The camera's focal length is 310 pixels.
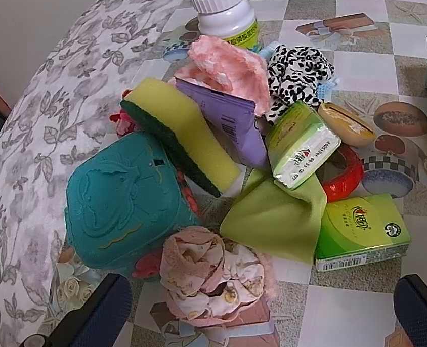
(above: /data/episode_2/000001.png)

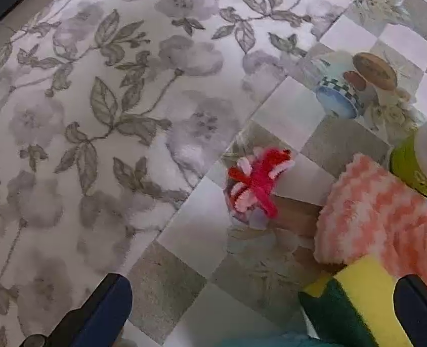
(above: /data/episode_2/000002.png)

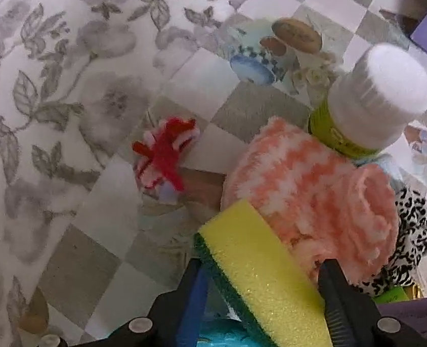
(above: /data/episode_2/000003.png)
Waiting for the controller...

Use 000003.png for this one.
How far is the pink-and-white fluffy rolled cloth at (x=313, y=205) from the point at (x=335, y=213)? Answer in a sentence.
The segment joining the pink-and-white fluffy rolled cloth at (x=313, y=205) and the point at (x=335, y=213) has a length of 15 millimeters.
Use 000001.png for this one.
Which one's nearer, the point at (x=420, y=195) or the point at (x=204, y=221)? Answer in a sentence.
Of the point at (x=204, y=221) and the point at (x=420, y=195), the one nearer the lens is the point at (x=420, y=195).
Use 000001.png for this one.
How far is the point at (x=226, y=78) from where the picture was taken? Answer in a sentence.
The point at (x=226, y=78) has a depth from the camera of 223 millimeters.
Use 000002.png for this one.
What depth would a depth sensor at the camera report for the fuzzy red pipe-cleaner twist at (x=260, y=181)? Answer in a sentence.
The range from the camera to the fuzzy red pipe-cleaner twist at (x=260, y=181) is 216 millimeters.
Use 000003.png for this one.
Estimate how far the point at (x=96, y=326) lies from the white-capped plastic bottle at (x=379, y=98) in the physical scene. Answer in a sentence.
The distance from the white-capped plastic bottle at (x=379, y=98) to the point at (x=96, y=326) is 236 millimeters.
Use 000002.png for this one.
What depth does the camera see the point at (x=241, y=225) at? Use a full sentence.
The camera's distance to the point at (x=241, y=225) comes out to 229 millimeters.
